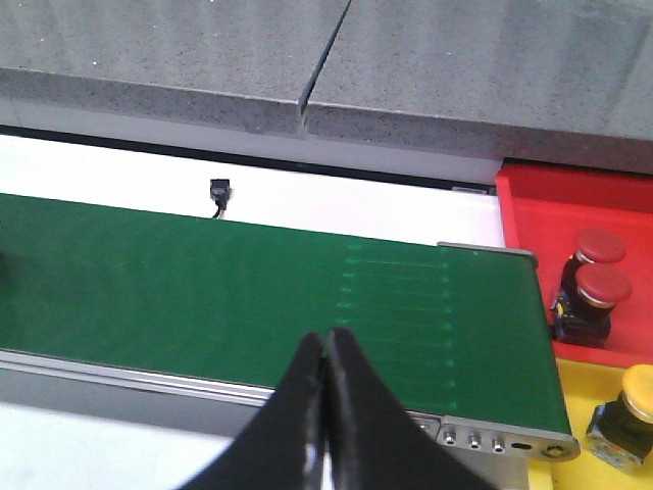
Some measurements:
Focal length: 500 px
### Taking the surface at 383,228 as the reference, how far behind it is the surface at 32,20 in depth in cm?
14.2 cm

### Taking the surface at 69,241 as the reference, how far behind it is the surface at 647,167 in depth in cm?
10.3 cm

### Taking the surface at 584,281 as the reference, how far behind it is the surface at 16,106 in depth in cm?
23.9 cm

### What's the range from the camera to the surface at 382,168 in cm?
58.2 cm

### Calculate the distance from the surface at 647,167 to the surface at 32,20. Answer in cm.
75.5 cm

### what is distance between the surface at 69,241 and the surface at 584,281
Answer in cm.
39.6 cm

